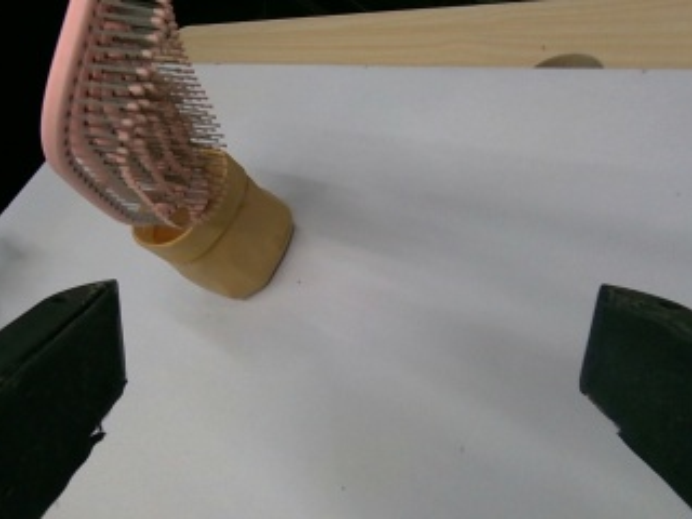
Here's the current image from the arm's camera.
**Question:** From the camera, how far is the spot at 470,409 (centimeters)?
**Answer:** 22.8 centimeters

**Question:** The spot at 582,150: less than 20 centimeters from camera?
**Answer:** No

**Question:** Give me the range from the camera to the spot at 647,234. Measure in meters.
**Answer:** 0.239 meters

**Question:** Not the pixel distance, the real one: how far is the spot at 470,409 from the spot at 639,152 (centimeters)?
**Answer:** 16.3 centimeters

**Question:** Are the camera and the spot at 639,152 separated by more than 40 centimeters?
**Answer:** No

